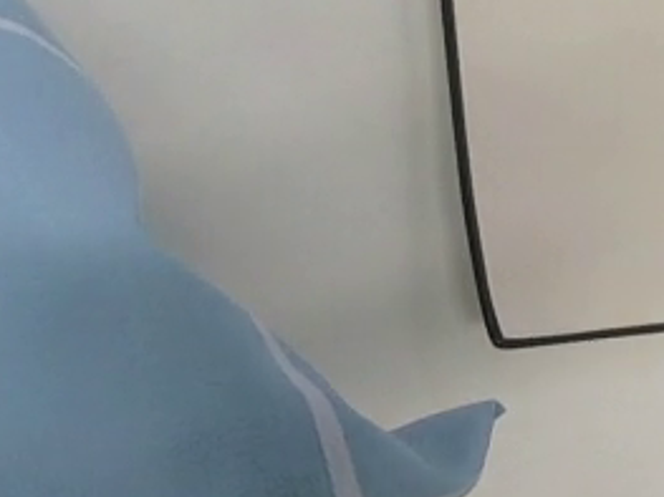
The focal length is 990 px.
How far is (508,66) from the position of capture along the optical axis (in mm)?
328

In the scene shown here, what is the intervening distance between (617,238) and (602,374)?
0.047 metres

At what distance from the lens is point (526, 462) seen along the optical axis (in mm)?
326

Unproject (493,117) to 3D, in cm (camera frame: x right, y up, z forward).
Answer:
(5.3, 4.2, 32.6)

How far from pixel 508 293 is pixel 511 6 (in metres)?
0.094

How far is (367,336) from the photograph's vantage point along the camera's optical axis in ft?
1.022

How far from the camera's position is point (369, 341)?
1.023 ft

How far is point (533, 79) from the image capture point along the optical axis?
12.99 inches

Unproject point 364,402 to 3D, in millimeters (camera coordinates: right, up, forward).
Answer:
(11, -49, 310)

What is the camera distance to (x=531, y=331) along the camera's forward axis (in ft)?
1.071

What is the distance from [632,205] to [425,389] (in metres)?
0.098

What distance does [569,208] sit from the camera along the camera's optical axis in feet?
1.087

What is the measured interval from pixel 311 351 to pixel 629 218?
0.399ft

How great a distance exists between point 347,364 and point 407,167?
65 millimetres

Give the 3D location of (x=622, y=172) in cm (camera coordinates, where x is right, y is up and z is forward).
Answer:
(10.0, 2.6, 33.8)

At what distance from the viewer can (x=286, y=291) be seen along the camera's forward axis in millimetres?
305

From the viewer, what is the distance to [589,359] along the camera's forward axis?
0.334 meters

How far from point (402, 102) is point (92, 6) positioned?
0.096 metres
